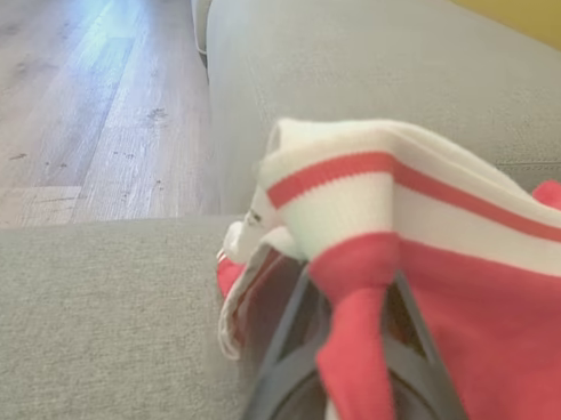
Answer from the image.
1. I want to know how far the spot at column 529, row 271 is from the camera. Reply in plain English.
The camera is 107 millimeters from the spot at column 529, row 271.
2. I want to know how far the spot at column 504, row 231 is from the camera. Reply in plain English.
The camera is 110 millimeters from the spot at column 504, row 231.
3. I want to know how far the spot at column 530, row 252 is from the camera. Reply in plain English.
The camera is 110 millimeters from the spot at column 530, row 252.
4. I want to know how far the spot at column 78, row 372 is from the camera. Reply in plain English.
The camera is 207 millimeters from the spot at column 78, row 372.
5. I want to know how far the spot at column 153, row 137 is from the camera. Reply in plain English.
The camera is 1363 millimeters from the spot at column 153, row 137.
6. I want to know how far the spot at column 450, row 19 is from the camera. Reply in plain English.
The camera is 991 millimeters from the spot at column 450, row 19.
7. what's the real distance the spot at column 529, row 271 to the spot at column 78, row 372
Reply in plain English.
Estimated: 165 millimeters.
8. From the spot at column 153, row 137, how far is the spot at column 450, row 19? Reply in plain English.
Best guess: 728 millimeters.
